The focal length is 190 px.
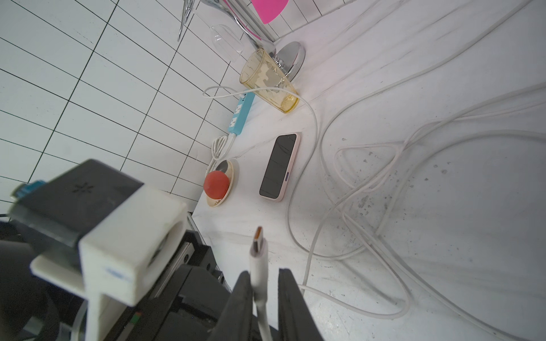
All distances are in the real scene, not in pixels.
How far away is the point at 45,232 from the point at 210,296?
7.3cm

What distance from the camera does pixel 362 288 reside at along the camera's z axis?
9.73 inches

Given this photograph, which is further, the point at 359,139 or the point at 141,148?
the point at 141,148

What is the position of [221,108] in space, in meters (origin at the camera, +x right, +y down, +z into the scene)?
(-0.175, -0.234, 0.766)

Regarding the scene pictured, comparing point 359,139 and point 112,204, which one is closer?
point 112,204

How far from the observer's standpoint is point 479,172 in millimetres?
206

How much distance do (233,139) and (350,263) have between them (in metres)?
0.535

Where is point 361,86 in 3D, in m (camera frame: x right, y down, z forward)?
(0.183, -0.150, 0.364)

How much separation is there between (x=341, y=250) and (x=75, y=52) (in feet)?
2.543

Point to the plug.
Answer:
(258,251)

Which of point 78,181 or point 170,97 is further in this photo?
point 170,97

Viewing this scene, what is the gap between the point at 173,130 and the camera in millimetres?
684

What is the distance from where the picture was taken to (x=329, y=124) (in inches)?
15.23

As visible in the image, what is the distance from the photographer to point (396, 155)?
0.268 metres

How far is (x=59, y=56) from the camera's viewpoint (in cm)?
49.4

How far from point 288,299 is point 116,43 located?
759 millimetres

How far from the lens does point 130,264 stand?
0.065 metres

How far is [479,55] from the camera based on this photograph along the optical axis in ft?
0.802
